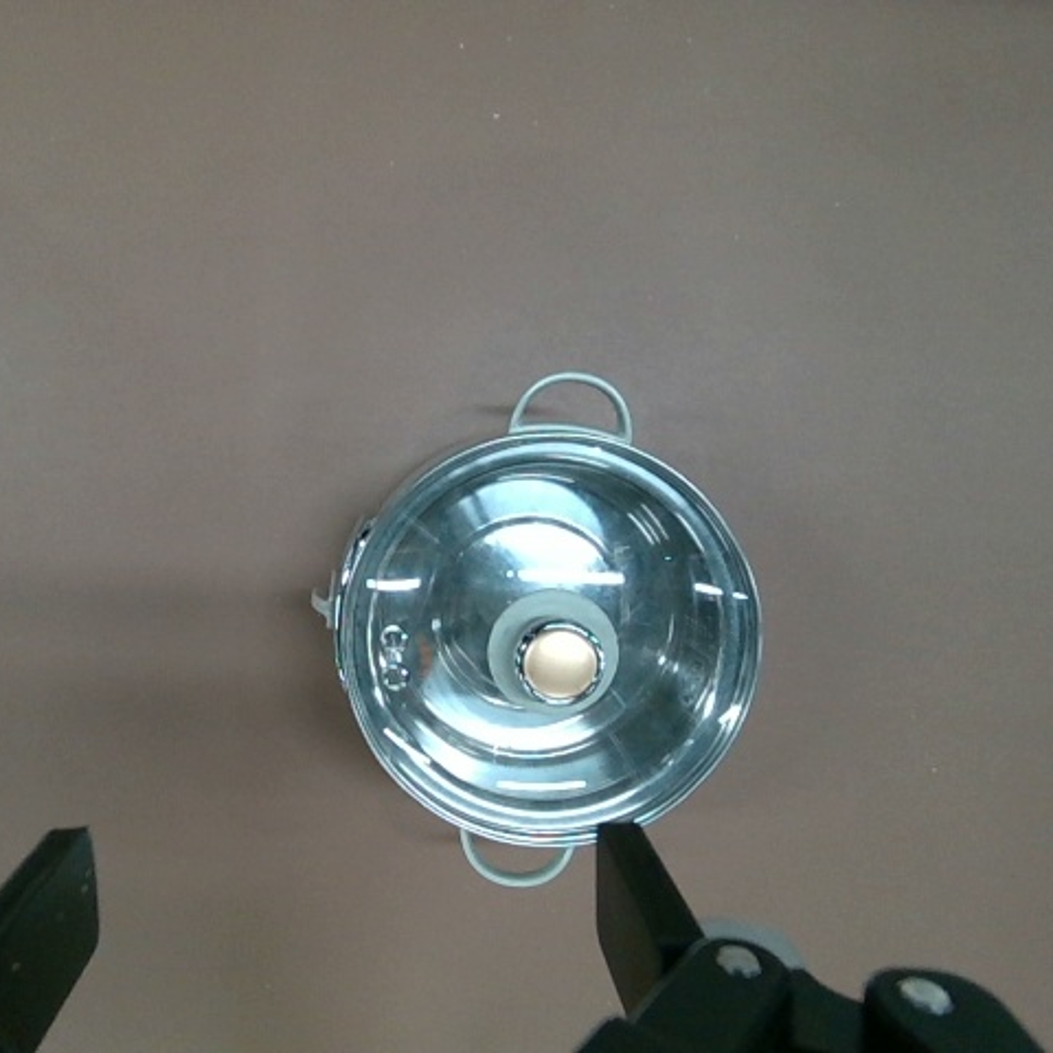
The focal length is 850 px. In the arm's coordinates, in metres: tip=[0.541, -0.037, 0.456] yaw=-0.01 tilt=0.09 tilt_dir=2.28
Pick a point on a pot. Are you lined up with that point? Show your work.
Pot: pixel (540, 613)
Going straight down, the gripper lands at: (417, 592)
Gap right in the image: about 0.069 m
Gap up in the image: about 0.002 m
Image right, in the arm's axes = (cos(yaw), sin(yaw)) = (cos(-0.01), sin(-0.01)) = (1.000, -0.010)
Image up, in the arm's axes = (-sin(yaw), cos(yaw)) = (0.010, 1.000)
Move = gap right * image right + gap up * image up = 0.069 * (1.000, -0.010) + 0.002 * (0.010, 1.000) = (0.069, 0.001) m
Target = tip + move = (0.541, -0.037) + (0.069, 0.001) = (0.610, -0.036) m
Distance to move = sqrt(0.069^2 + 0.001^2) = 0.069 m
Lined up (within 0.02 m)? 0.069 >= 0.02, so no
